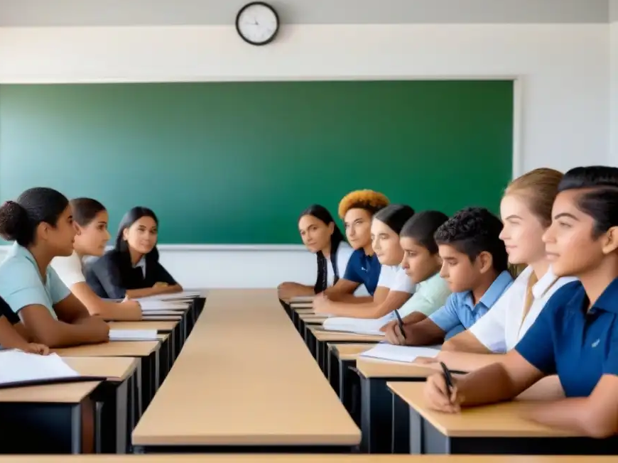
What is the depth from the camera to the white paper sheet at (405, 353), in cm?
237.7
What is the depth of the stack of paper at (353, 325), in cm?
311.5
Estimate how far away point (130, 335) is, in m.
2.85
